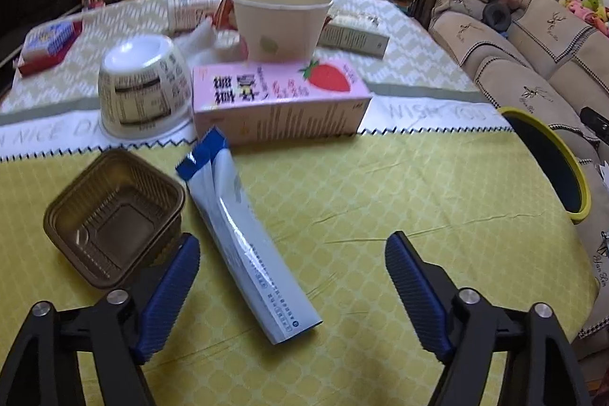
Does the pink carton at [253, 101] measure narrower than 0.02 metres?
nope

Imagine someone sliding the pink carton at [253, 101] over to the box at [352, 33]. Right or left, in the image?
right

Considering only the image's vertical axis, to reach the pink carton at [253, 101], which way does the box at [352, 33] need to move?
down

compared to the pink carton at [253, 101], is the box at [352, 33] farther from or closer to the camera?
farther

